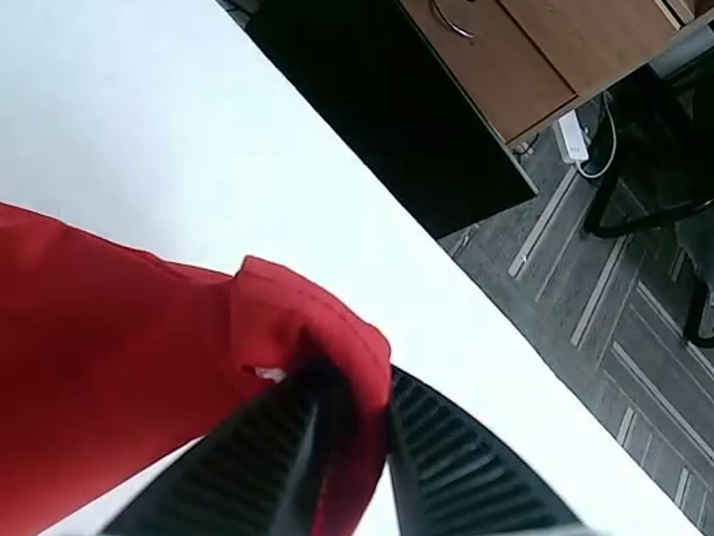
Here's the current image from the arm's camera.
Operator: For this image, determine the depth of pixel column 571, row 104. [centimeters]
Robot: 109.2 centimeters from the camera.
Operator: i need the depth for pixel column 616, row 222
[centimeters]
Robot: Its depth is about 164.2 centimeters.
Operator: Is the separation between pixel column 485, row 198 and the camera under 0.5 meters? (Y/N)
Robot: N
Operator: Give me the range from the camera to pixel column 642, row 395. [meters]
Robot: That's 1.471 meters.
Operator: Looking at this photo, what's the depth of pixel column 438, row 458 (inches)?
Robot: Roughly 3.8 inches from the viewpoint.
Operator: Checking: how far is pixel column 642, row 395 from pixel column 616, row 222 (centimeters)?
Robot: Estimated: 47.8 centimeters.
